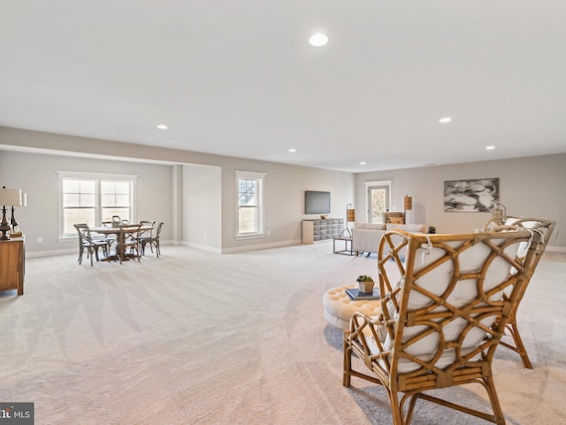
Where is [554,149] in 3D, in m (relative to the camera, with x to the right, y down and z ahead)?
(6.32, -1.46, 7.31)

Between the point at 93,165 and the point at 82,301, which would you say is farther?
the point at 93,165

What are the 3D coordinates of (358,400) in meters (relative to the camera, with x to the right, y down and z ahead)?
(0.47, 1.17, 1.95)

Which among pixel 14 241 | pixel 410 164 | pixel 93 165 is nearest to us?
pixel 14 241

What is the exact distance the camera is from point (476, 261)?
1.42 m

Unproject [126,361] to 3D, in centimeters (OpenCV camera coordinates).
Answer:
(-122, 116, 245)

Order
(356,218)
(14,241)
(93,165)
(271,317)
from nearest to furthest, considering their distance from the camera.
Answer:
(271,317)
(14,241)
(93,165)
(356,218)

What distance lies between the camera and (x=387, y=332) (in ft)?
5.33

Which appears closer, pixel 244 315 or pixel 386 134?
pixel 244 315

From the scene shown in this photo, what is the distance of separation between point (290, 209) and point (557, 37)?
7537 mm

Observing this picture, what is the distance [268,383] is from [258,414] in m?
0.32

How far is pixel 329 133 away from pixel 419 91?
7.18 ft

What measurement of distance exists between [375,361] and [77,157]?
8.52 metres

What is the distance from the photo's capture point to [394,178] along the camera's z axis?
1113cm

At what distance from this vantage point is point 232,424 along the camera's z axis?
5.72 ft

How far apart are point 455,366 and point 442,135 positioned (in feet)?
16.8

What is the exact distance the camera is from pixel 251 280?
5083 mm

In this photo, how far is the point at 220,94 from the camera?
11.8 ft

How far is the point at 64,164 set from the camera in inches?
297

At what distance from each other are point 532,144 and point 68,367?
8.58 metres

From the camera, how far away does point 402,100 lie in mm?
3790

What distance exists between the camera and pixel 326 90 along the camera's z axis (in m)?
3.47

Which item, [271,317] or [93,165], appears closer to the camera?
[271,317]
